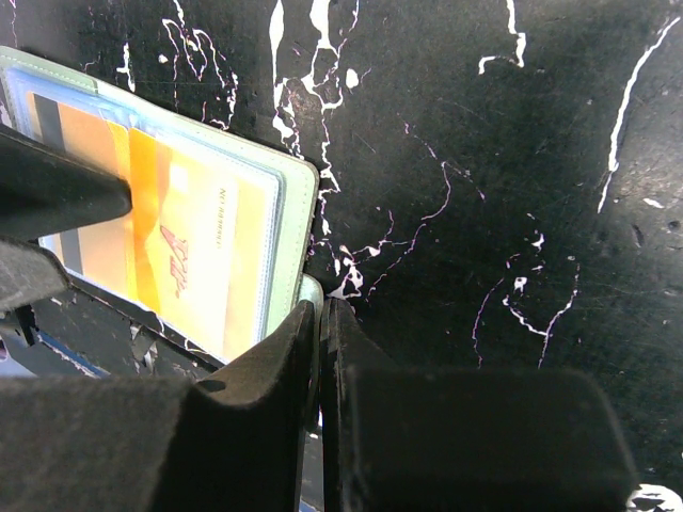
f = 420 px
**how far the point at (393, 344) from the point at (175, 117)
Measure in m.**
About 0.111 metres.

**Work out how far the point at (126, 22) is from the camera's viewpoint. Measure in m.**
About 0.143 metres.

**Is it the point at (175, 117) or the point at (164, 264) that's closer to the camera?**
The point at (175, 117).

**So how far away from us is the point at (393, 344) in this picture, in m?**
About 0.146 metres.

**What's the z-distance of the point at (142, 180) from the camera, in m?**
About 0.164 metres.

**0.052 metres: is the point at (361, 61) farther than that from the camera?**
Yep.

**What is the depth value of the point at (47, 24), in m?**
About 0.161 metres.

